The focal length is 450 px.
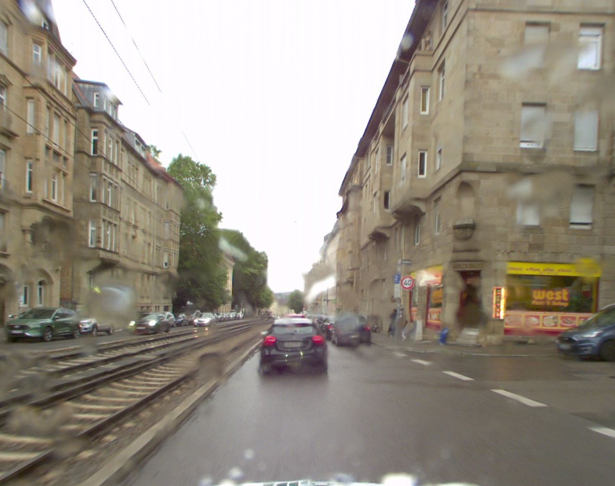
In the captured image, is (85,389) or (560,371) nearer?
(85,389)

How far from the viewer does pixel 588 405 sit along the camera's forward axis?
7015mm

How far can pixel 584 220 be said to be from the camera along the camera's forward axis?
1917cm

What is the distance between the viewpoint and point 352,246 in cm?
5113

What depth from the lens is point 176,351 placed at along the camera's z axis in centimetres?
1655

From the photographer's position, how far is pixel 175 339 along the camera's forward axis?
79.1 feet

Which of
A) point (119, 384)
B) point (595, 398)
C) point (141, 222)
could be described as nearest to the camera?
point (595, 398)

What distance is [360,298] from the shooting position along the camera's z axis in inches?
1722

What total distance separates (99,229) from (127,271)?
905cm

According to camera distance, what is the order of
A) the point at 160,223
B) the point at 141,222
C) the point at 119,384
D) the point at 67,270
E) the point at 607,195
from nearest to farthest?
the point at 119,384, the point at 607,195, the point at 67,270, the point at 141,222, the point at 160,223

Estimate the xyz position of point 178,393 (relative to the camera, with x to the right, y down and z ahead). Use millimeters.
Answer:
(-2458, 2815, 8078)

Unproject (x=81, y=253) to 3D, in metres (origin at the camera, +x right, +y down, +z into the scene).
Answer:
(-17.22, 0.89, 33.68)

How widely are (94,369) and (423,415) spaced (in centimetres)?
792

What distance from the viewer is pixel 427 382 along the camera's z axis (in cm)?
929

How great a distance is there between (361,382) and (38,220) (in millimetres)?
24496

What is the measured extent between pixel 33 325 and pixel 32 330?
25 centimetres

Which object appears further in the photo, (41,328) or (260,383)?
(41,328)

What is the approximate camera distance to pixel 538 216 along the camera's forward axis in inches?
753

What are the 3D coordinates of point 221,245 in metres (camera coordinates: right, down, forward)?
(-13.28, 0.66, 68.23)

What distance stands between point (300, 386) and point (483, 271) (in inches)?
492

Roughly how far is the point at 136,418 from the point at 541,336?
677 inches

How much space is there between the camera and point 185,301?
241ft

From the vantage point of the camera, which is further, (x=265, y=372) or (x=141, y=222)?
(x=141, y=222)
